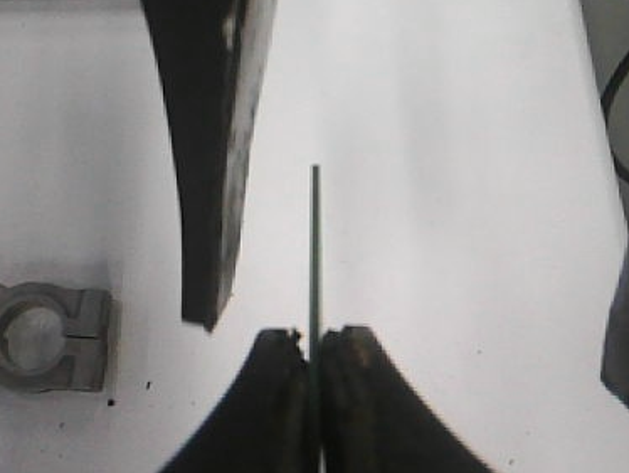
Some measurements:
### What's the spatial distance between the surface at (508, 228) and the surface at (189, 345)?
About 14.1cm.

### how far away is the surface at (444, 260) from the camera in this shot
About 34.3cm.

### does the surface at (152, 111) exceed 30cm in distance from the camera
Yes.

### Depth of the surface at (362, 71) from the viewer?
About 37.1cm.

### Is the surface at (355, 451) or the surface at (508, 228) the nearer one?
The surface at (355, 451).

### Can you tell if the surface at (189, 413) is more than 60cm away from the camera?
No.

### How far off is the surface at (152, 111) from the surface at (189, 413)?
About 13.1cm.

